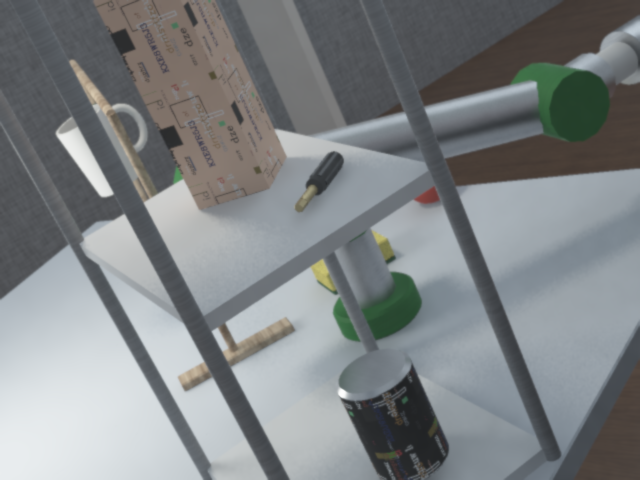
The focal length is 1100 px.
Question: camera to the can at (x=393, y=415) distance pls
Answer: It's roughly 98.4 cm from the lens.

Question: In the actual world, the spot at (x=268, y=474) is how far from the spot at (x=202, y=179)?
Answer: Approximately 28.5 cm.

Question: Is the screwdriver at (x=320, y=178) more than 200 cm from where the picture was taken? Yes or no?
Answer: No.

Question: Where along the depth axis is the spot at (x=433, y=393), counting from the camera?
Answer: It's 113.6 cm away.

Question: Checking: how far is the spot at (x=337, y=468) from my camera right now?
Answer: Around 109.0 cm.

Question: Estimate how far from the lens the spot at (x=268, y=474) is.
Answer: The depth is 85.4 cm.

